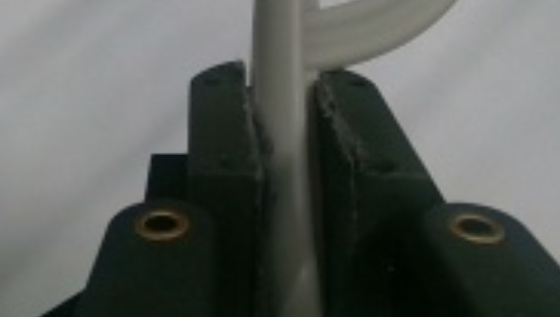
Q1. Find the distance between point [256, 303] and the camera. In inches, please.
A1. 3.5

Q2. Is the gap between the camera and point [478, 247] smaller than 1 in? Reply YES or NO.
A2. NO.

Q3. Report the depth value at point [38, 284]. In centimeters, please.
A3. 29.6

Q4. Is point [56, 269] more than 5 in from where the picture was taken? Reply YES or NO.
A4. YES.

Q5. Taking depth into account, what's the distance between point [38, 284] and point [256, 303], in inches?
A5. 9.2

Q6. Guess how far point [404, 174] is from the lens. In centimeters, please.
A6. 8.1

